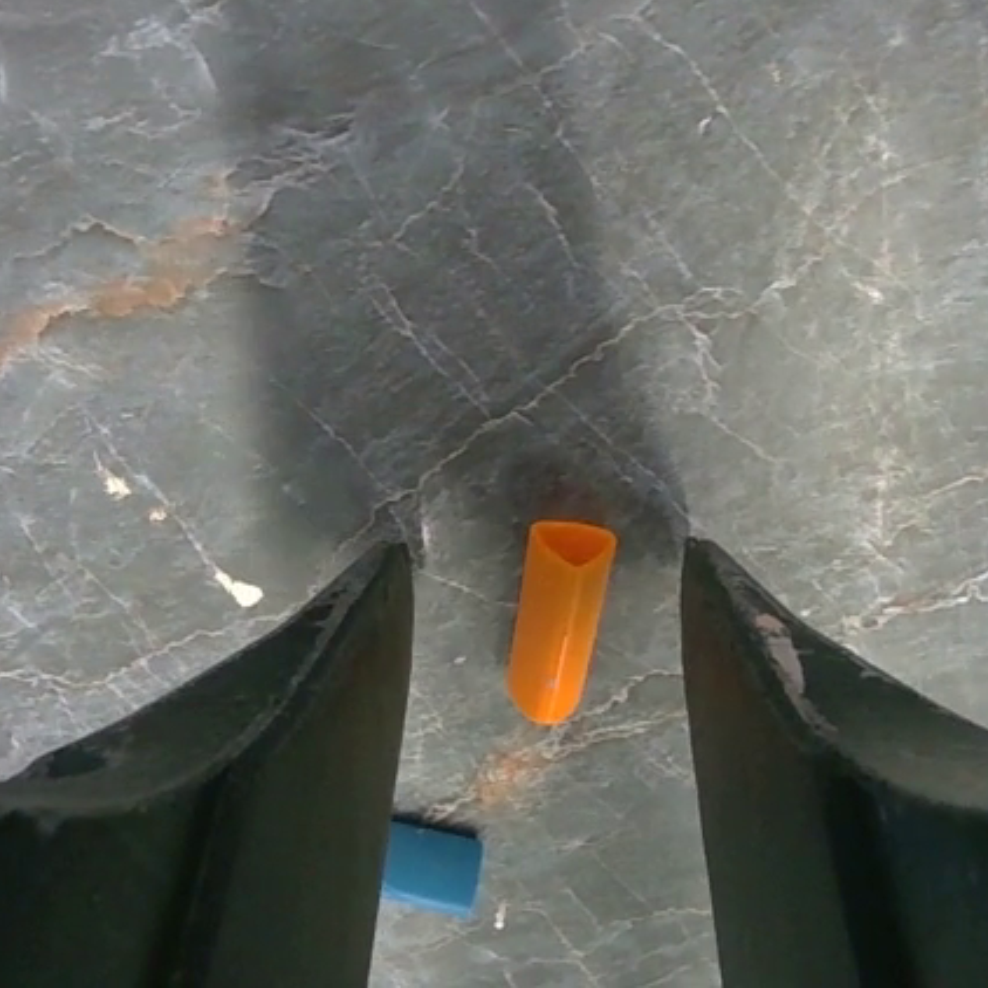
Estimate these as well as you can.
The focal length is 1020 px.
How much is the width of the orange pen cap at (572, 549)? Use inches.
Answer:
Around 0.5 in.
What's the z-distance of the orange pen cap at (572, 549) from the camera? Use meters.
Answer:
Around 0.146 m.
